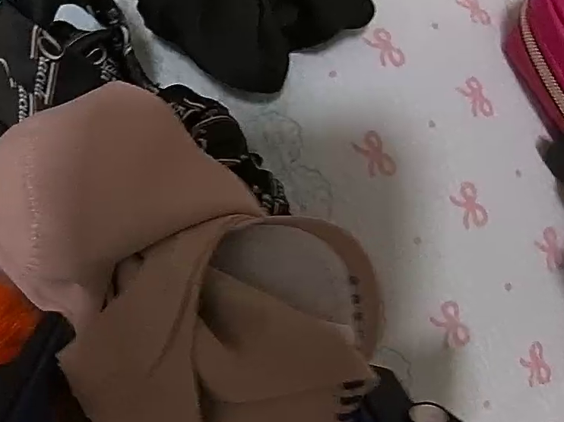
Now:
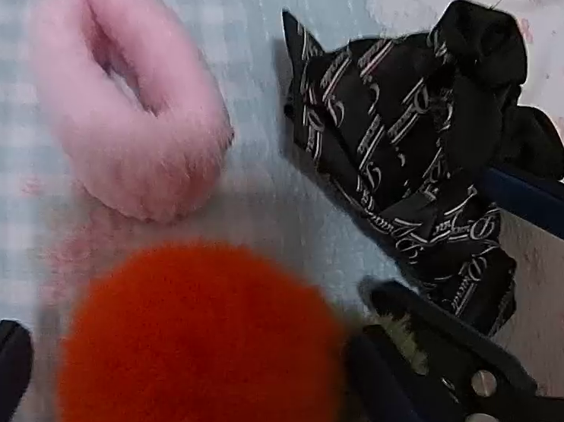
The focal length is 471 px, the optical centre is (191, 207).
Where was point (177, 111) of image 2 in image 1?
out of view
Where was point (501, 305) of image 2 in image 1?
moved
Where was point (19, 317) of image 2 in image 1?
out of view
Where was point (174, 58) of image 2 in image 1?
out of view
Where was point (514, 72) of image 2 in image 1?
out of view
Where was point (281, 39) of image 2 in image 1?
out of view
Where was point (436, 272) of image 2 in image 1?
moved
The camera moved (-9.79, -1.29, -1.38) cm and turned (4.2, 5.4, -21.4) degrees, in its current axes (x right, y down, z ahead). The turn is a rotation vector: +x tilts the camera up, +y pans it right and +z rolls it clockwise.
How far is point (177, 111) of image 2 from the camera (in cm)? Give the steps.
Same point in image 1: out of view, so can't triangulate
Estimated depth ≈ 11.1 cm
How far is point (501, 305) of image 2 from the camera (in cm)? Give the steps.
Same point in image 1: it moved, so can't triangulate
Estimated depth ≈ 12.4 cm
